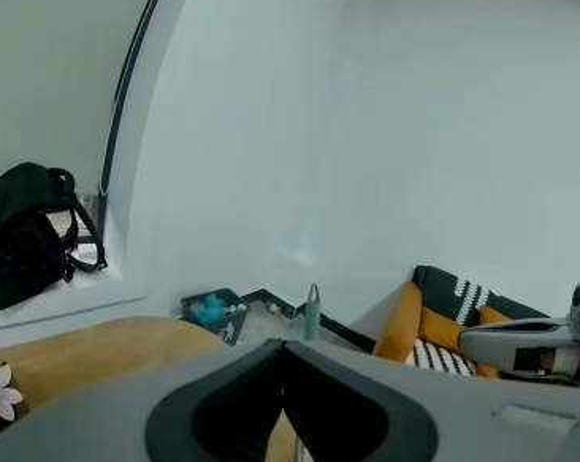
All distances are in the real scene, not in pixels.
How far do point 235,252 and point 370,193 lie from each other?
0.810 m

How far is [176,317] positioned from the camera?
0.989 m

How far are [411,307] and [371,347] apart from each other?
0.608 metres

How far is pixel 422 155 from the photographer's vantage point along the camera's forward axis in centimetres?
117.1

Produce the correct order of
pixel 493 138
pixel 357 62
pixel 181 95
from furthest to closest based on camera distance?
pixel 357 62, pixel 493 138, pixel 181 95

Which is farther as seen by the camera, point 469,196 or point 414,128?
point 414,128

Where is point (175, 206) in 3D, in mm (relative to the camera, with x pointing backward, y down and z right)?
(-810, -89, -415)

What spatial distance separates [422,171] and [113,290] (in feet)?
4.913

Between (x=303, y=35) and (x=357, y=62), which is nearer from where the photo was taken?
(x=303, y=35)

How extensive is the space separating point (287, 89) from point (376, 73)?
60.3cm

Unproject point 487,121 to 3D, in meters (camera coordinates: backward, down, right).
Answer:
(-0.984, -0.563, 1.027)

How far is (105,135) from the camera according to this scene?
0.706 meters

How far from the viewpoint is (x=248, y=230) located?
1.218 m

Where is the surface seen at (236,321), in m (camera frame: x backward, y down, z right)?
(-0.988, 0.397, -0.227)

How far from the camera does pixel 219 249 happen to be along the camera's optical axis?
3.594 ft

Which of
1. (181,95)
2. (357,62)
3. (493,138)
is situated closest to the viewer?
(181,95)

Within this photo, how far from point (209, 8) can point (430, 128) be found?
116.5cm

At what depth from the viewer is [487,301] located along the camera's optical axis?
988 millimetres

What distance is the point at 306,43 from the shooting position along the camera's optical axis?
103.8 centimetres

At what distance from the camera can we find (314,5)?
0.964 m

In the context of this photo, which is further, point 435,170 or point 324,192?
point 324,192

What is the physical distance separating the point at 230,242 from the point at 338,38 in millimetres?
1392

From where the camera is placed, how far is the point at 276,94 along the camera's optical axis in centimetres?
101.6
